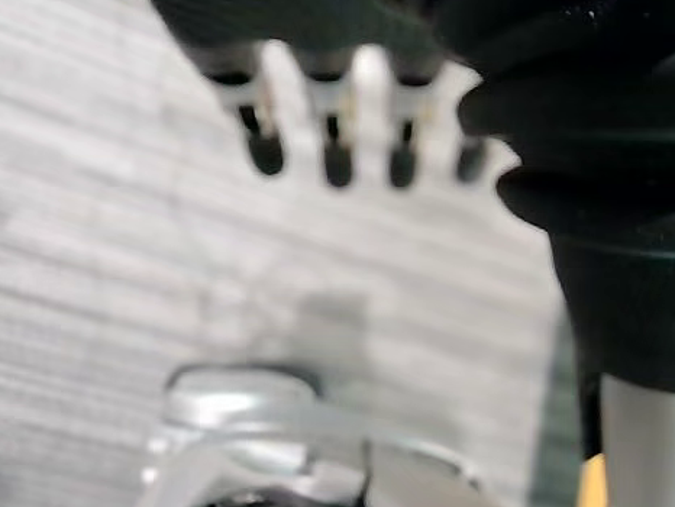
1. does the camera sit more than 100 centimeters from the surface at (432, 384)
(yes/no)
No
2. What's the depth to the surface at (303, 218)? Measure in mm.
Around 646 millimeters
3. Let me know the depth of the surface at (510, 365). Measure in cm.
Around 66.0 centimeters
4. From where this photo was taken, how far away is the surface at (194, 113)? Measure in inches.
Around 25.6 inches
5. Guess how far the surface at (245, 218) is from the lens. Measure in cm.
Around 62.9 centimeters
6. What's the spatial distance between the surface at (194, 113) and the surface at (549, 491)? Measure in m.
Around 0.751 meters
